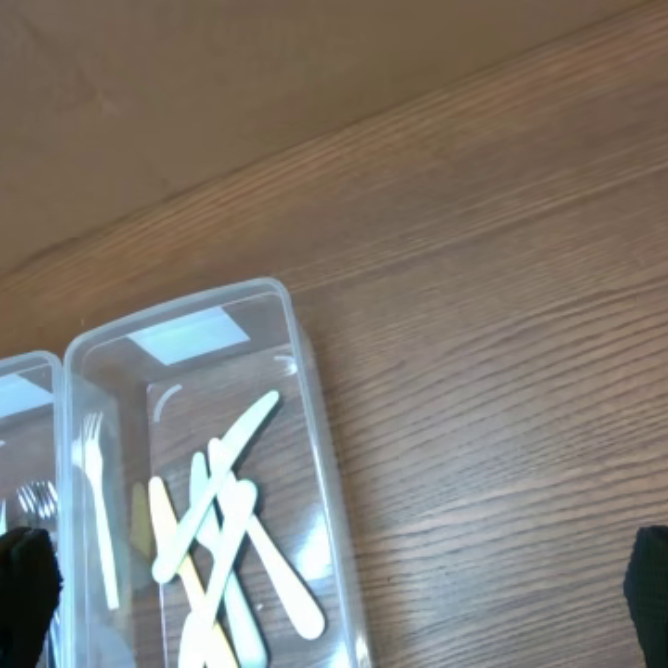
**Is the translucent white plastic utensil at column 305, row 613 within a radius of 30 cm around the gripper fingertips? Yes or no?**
No

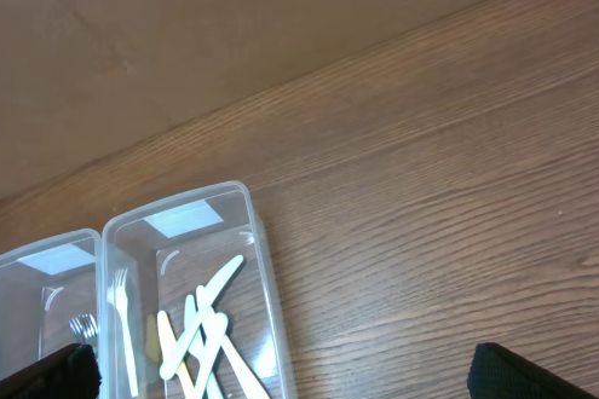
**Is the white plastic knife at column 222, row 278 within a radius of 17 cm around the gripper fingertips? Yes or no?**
No

